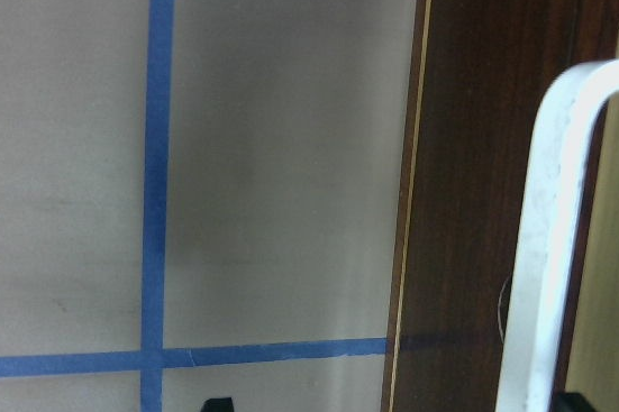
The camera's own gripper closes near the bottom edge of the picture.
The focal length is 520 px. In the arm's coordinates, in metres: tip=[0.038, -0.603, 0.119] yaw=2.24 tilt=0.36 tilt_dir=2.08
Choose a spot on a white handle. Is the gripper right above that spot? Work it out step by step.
White handle: at (544, 285)
Spot straight below the gripper: (294, 294)
Gap right in the image ≈ 0.026 m
Gap up in the image ≈ 0.046 m
Image right, in the arm's axes = (cos(yaw), sin(yaw)) = (cos(2.24), sin(2.24)) = (-0.620, 0.784)
Image up, in the arm's axes = (-sin(yaw), cos(yaw)) = (-0.784, -0.620)
Move = gap right × image right + gap up × image up = 0.026 × (-0.620, 0.784) + 0.046 × (-0.784, -0.620) = (-0.052, -0.008) m
New position = tip + move = (0.038, -0.603) + (-0.052, -0.008) = (-0.014, -0.611) m
Length of the move = √((-0.052)² + (-0.008)²) = 0.053 m
Lined up (within 0.02 m)? 0.053 ≥ 0.02, so no
